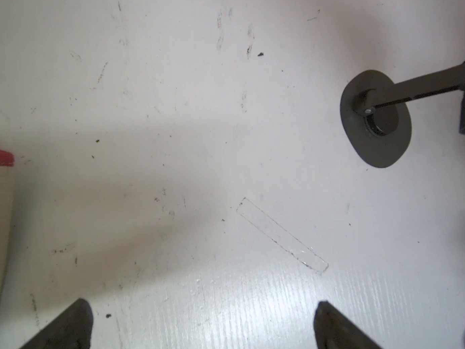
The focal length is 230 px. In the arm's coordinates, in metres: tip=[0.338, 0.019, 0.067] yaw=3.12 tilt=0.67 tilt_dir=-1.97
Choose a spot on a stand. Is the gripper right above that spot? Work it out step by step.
Stand: pixel (375, 119)
Where the gripper would land: (179, 279)
Error right in the image ≈ 0.174 m
Error up in the image ≈ 0.119 m
Image right, in the arm's axes = (cos(yaw), sin(yaw)) = (cos(3.12), sin(3.12)) = (-1.000, 0.022)
Image up, in the arm's axes = (-sin(yaw), cos(yaw)) = (-0.022, -1.000)
Move = error right × image right + error up × image up = 0.174 × (-1.000, 0.022) + 0.119 × (-0.022, -1.000) = (-0.177, -0.115) m
Goal = tip + move = (0.338, 0.019) + (-0.177, -0.115) = (0.161, -0.096) m
Length of the move = √((-0.177)² + (-0.115)²) = 0.211 m
Lined up (within 0.02 m)? 0.211 ≥ 0.02, so no
